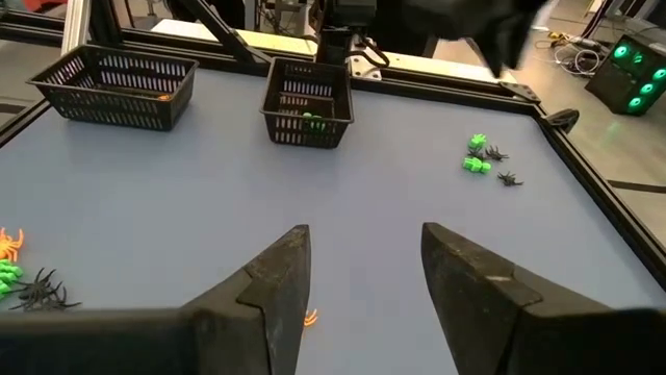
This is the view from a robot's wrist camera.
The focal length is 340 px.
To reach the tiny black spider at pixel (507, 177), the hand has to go right.
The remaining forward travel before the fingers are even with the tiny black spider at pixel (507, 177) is 331 millimetres.
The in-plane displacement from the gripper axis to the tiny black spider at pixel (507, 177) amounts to 223 millimetres to the right and 91 millimetres down.
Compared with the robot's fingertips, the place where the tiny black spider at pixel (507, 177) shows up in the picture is higher.
